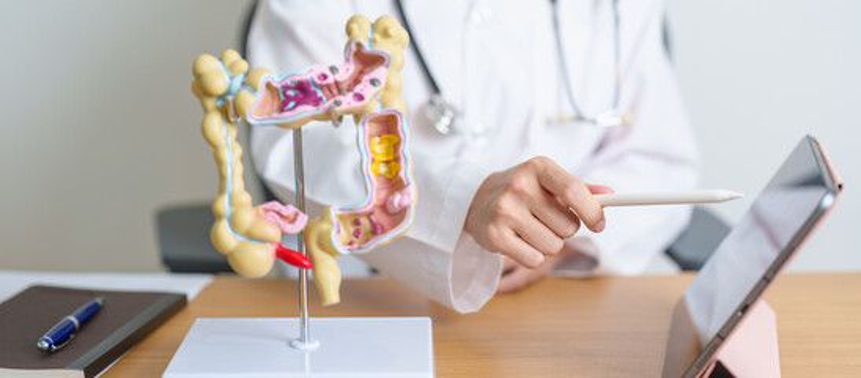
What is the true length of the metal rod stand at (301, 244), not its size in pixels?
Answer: The maximum extent of the metal rod stand at (301, 244) is roughly 15.8 centimetres.
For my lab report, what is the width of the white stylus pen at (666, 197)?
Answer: In reality, the white stylus pen at (666, 197) is 0.8 centimetres wide.
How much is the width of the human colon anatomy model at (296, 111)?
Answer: The width across the human colon anatomy model at (296, 111) works out to 14.3 centimetres.
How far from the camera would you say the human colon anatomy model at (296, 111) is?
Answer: Seen from the camera, the human colon anatomy model at (296, 111) lies at a depth of 78.7 centimetres.
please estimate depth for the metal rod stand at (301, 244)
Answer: The metal rod stand at (301, 244) lies at roughly 84.0 centimetres from the camera.
